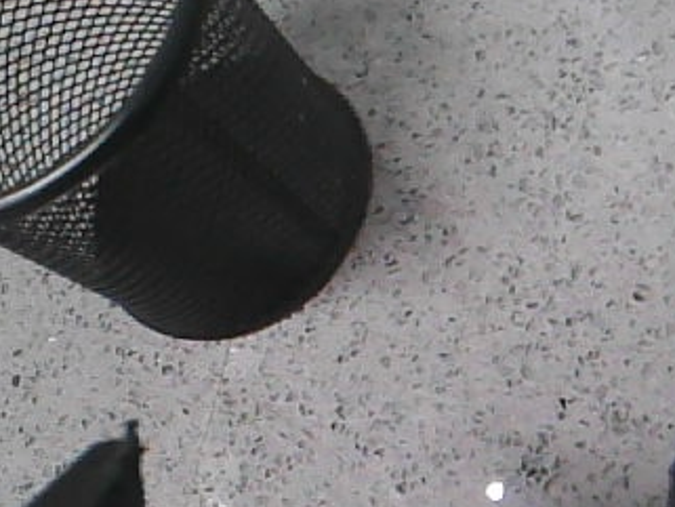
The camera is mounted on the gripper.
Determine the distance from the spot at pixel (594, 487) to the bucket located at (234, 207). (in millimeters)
About 99 millimeters

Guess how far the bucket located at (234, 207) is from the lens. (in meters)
About 0.224 meters

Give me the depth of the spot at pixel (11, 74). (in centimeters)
About 26.0 centimeters

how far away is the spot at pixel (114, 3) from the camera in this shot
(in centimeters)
About 26.7 centimeters

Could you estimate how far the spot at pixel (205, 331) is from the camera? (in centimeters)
About 26.6 centimeters

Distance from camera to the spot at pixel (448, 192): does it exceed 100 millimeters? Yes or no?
Yes

